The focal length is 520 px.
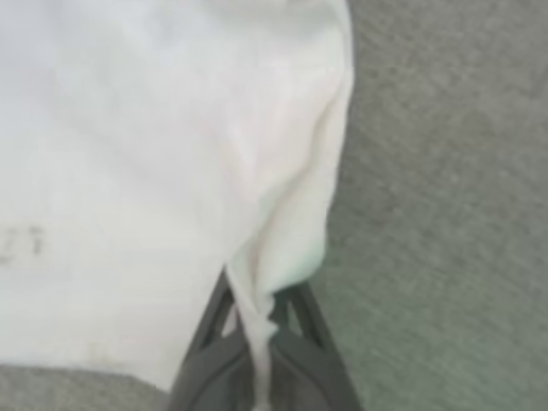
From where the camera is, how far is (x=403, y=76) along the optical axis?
11.3 centimetres

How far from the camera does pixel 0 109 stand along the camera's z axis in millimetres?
107

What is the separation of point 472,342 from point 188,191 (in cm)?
6.8

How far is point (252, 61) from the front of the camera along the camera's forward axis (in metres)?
0.103

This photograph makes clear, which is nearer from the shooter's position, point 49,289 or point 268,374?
point 268,374

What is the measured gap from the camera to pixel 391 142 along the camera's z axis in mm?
112

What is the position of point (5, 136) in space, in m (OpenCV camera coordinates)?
(-0.056, -0.015, 0.107)

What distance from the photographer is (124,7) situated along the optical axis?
0.104 metres

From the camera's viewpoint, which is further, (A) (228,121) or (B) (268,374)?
(A) (228,121)

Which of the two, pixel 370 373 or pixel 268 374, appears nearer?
pixel 268 374

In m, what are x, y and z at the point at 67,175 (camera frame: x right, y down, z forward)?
(-0.043, -0.006, 0.107)

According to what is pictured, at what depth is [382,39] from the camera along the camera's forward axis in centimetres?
11.3

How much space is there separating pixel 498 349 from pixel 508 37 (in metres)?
0.067

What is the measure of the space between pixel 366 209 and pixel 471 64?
38 millimetres

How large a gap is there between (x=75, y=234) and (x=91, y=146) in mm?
19

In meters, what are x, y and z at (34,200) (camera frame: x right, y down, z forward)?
(-0.050, -0.001, 0.106)

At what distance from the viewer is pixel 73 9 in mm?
105

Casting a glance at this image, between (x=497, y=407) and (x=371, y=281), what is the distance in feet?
0.128

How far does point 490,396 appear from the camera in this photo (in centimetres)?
11.1

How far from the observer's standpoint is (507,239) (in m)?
0.112

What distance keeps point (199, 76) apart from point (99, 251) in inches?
1.60
